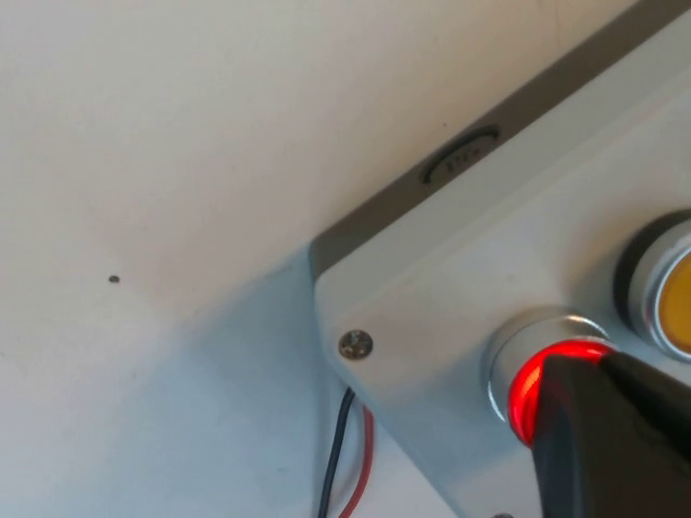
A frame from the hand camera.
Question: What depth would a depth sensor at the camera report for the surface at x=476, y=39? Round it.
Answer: 18 cm

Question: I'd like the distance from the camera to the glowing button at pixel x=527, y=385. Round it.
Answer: 12 cm

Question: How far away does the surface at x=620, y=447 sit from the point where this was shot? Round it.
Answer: 8 cm

